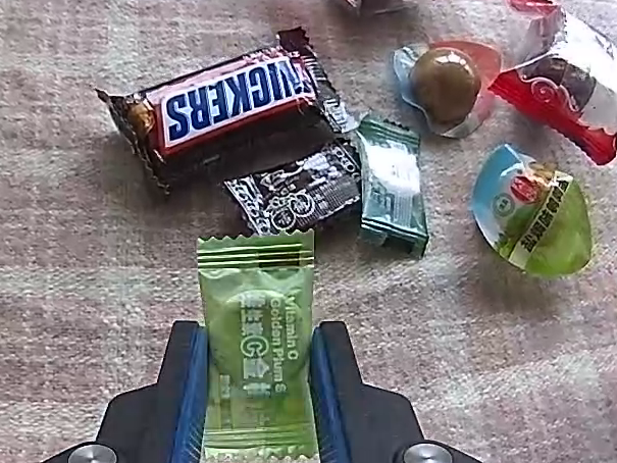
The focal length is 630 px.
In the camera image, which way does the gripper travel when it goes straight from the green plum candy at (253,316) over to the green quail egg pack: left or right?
right
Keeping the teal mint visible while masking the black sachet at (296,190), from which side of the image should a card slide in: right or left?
left
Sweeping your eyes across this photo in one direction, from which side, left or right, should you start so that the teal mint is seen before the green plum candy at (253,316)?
right
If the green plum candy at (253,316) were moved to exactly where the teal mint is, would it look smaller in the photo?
yes
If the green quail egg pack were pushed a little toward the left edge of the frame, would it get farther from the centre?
no
